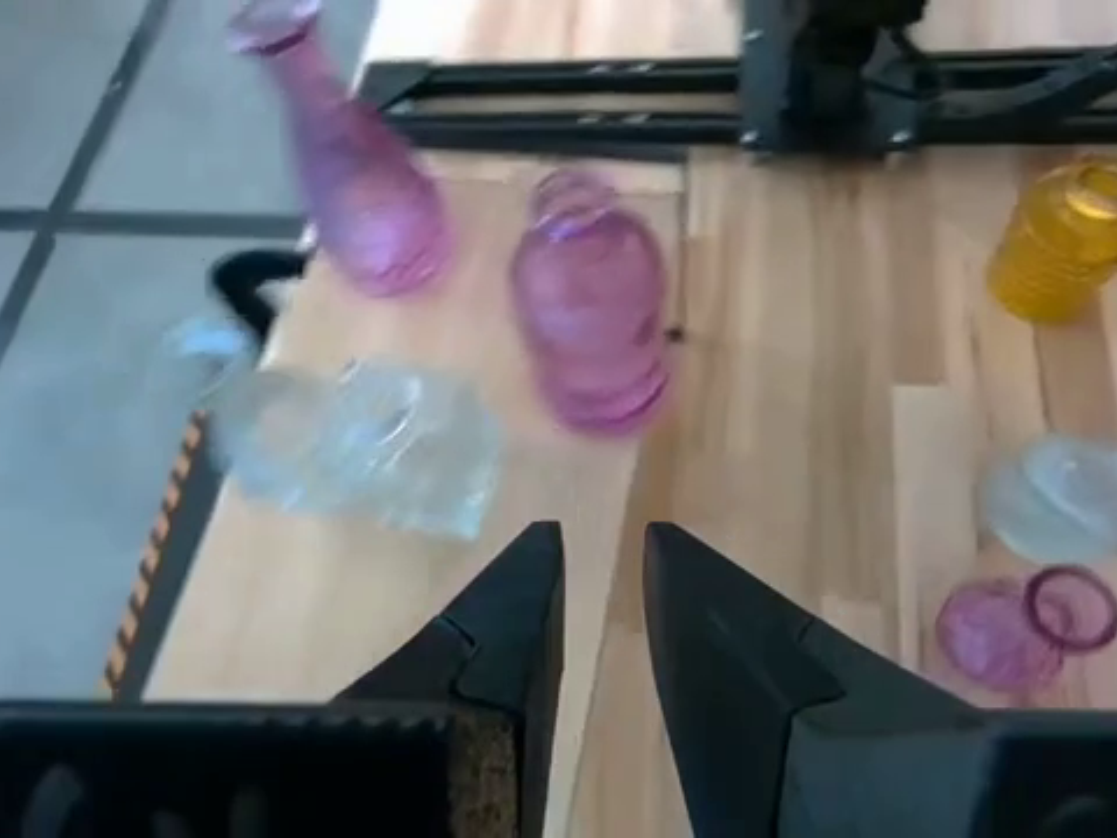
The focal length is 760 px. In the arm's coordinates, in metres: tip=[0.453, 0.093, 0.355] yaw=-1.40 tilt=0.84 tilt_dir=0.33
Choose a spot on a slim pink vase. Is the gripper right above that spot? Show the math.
Slim pink vase: pixel (378, 210)
Going straight down, the gripper lands at: (682, 743)
Gap right in the image ≈ -0.118 m
Gap up in the image ≈ 0.222 m
Image right, in the arm's axes = (cos(yaw), sin(yaw)) = (cos(-1.40), sin(-1.40)) = (0.170, -0.985)
Image up, in the arm's axes = (-sin(yaw), cos(yaw)) = (0.985, 0.170)
Move = gap right × image right + gap up × image up = -0.118 × (0.170, -0.985) + 0.222 × (0.985, 0.170) = (0.199, 0.154) m
Target = tip + move = (0.453, 0.093) + (0.199, 0.154) = (0.652, 0.247) m
Length of the move = √(0.199² + 0.154²) = 0.252 m
Lined up (within 0.02 m)? 0.252 ≥ 0.02, so no
